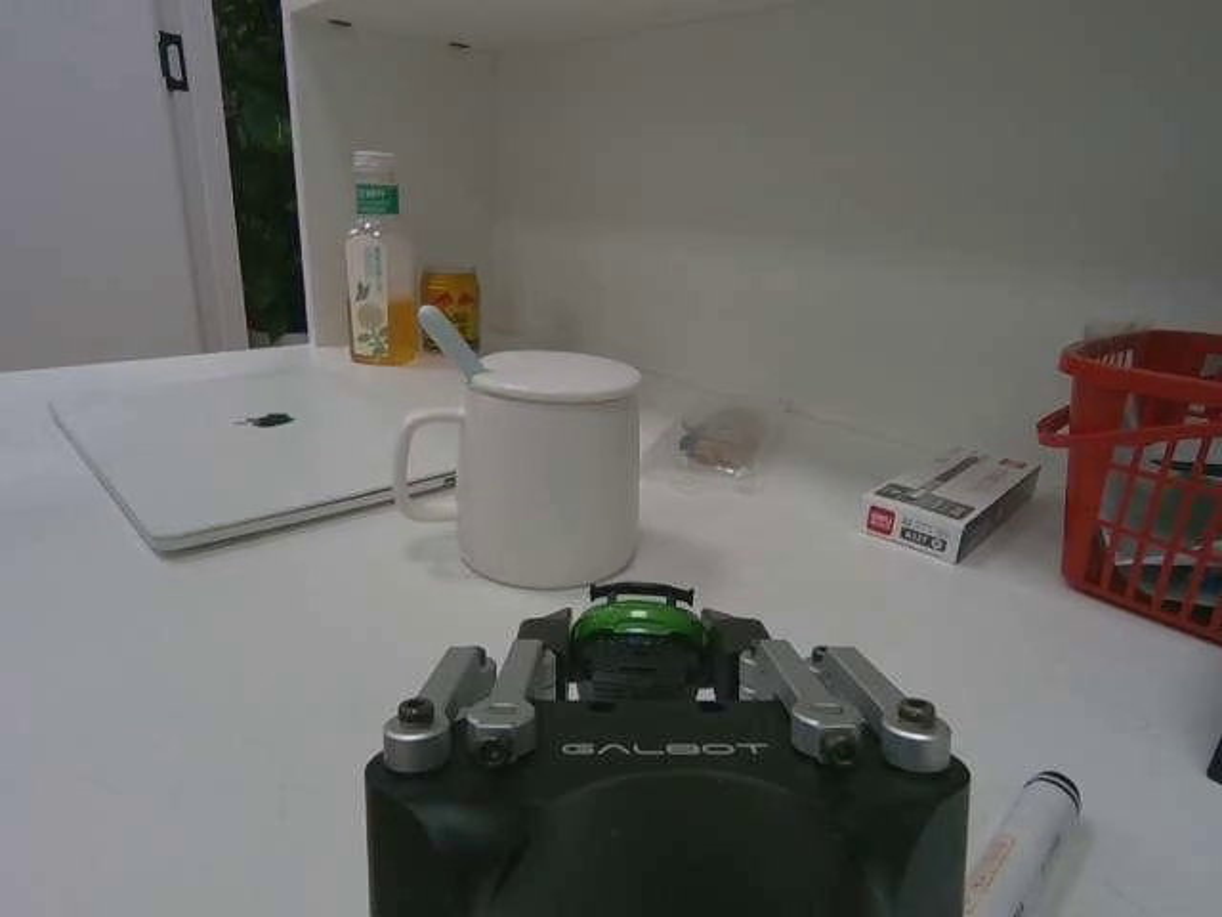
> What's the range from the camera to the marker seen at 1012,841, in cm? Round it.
About 21 cm
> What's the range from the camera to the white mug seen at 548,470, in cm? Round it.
About 33 cm
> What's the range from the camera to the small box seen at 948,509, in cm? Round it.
About 41 cm
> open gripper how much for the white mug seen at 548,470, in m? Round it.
About 0.12 m
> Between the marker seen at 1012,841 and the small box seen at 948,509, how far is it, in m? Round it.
About 0.23 m
